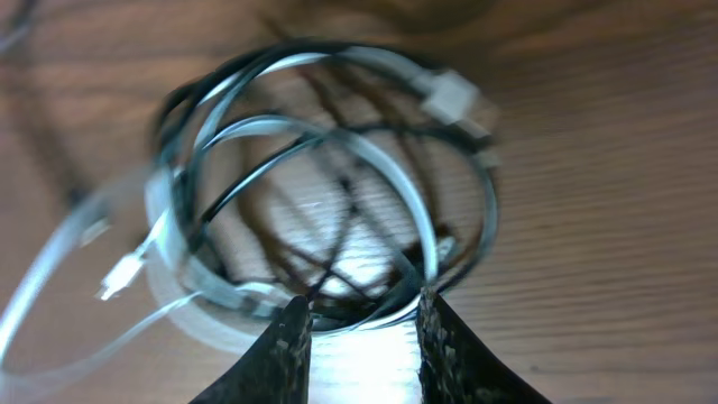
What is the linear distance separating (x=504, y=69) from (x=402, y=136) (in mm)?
51

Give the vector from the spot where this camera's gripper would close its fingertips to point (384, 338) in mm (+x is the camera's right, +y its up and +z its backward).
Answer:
(16, -41, -105)

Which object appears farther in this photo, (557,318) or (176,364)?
(176,364)

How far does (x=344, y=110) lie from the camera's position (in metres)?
0.168

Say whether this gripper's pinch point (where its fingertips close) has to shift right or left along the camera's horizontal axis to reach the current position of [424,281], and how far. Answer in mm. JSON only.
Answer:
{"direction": "right", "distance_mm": 35}

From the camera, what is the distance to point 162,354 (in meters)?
0.223

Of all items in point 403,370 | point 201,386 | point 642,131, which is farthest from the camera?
point 201,386

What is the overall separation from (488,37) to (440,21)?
2.1cm

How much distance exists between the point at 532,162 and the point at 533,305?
0.242ft

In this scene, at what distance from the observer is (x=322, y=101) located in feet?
0.551

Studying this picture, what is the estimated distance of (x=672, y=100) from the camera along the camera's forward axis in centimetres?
15.0

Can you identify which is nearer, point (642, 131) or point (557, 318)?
point (642, 131)

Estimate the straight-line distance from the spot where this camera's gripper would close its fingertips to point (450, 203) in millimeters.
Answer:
97

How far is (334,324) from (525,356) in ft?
0.337

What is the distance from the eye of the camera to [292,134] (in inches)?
6.85

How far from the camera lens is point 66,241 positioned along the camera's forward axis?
20.9cm

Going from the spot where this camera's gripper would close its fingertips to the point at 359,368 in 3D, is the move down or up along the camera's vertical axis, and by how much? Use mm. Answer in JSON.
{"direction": "down", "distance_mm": 61}

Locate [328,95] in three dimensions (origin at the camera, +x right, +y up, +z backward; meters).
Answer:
(-0.013, 0.048, -0.167)

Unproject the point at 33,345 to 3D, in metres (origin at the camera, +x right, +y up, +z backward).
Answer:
(-0.210, -0.094, -0.235)

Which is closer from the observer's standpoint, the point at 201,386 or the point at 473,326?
the point at 473,326

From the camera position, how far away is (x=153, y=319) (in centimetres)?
21.6

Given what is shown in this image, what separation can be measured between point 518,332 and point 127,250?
0.718 ft

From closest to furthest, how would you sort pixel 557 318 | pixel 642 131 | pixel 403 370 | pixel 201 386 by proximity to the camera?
pixel 642 131
pixel 557 318
pixel 403 370
pixel 201 386

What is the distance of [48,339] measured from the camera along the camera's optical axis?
231mm

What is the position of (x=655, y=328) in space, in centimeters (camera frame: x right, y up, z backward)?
(14.8, -6.3, -17.8)

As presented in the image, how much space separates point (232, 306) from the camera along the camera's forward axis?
0.206 meters

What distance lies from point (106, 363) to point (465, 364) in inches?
10.08
